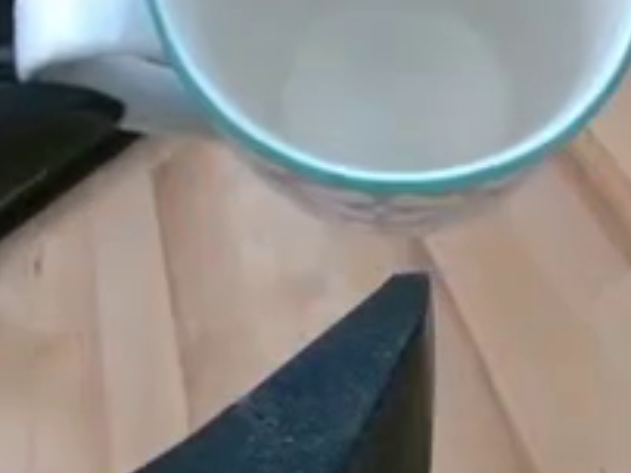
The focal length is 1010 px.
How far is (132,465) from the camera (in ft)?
1.67

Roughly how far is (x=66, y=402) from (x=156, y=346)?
0.06 metres

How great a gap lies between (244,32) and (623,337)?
0.25 meters

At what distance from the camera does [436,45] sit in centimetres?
18.8

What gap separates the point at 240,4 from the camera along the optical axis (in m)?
0.18

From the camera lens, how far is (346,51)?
0.617ft

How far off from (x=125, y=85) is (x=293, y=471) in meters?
0.13

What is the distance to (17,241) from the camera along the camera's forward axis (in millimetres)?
710

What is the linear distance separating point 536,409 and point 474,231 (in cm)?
10.2

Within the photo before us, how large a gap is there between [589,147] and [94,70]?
0.31 metres

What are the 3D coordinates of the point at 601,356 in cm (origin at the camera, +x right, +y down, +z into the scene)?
(11.1, 4.6, 38.2)

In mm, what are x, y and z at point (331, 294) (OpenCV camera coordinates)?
(10, 27, 495)

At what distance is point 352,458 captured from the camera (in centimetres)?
6.8

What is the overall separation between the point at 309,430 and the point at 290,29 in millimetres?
125

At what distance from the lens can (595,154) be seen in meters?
0.44

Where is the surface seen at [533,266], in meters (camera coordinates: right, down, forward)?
(0.095, 0.013, 0.428)

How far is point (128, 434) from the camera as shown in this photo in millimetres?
522

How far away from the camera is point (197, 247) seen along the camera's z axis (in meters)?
0.58
